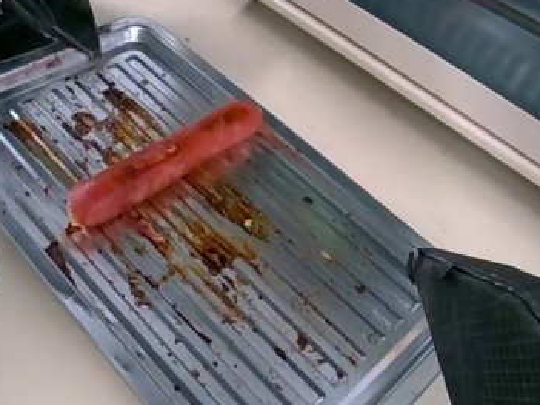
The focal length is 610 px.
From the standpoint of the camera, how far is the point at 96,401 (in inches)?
8.65

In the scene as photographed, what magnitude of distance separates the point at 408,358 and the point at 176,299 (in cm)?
9.7

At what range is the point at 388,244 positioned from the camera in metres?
0.291

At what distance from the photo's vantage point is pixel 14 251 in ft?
0.856

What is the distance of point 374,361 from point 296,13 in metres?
0.211

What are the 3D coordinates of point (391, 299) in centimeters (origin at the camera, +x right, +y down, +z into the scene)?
(5.2, 4.2, 27.1)

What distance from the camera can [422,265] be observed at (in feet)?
0.346

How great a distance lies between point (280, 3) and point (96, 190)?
0.595 ft

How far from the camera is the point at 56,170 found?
275mm

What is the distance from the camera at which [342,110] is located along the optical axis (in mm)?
367

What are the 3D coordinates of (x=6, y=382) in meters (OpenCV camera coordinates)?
(-0.100, 0.069, 0.218)

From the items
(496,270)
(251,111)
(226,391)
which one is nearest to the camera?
(496,270)

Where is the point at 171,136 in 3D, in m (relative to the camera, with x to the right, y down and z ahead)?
(-0.047, -0.032, 0.288)

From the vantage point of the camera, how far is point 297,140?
0.326 metres

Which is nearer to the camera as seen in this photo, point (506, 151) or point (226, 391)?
point (226, 391)

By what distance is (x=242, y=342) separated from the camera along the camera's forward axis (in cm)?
24.3

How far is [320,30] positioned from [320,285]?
163 mm

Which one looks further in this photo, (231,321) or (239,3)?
(239,3)

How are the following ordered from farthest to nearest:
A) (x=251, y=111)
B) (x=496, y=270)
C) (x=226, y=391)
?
(x=251, y=111)
(x=226, y=391)
(x=496, y=270)

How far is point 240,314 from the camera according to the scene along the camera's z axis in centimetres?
25.2

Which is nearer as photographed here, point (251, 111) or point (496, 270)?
point (496, 270)

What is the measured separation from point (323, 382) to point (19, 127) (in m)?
0.184

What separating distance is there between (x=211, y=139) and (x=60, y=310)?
0.109 m
